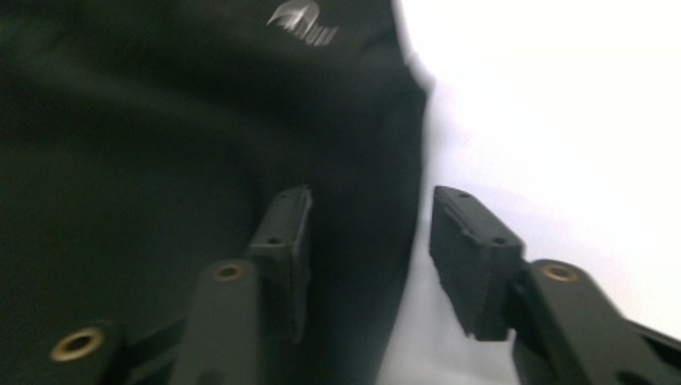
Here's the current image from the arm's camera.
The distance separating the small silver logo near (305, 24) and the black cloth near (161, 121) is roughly 8.6 centimeters.
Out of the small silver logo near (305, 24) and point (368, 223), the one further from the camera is the small silver logo near (305, 24).
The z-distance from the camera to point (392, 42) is 17.4 centimeters.
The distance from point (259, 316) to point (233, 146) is 11.2 centimeters.
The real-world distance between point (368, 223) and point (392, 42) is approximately 9.5 centimeters.
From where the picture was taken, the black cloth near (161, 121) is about 16.0 centimeters away.
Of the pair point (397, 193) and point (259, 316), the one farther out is point (397, 193).
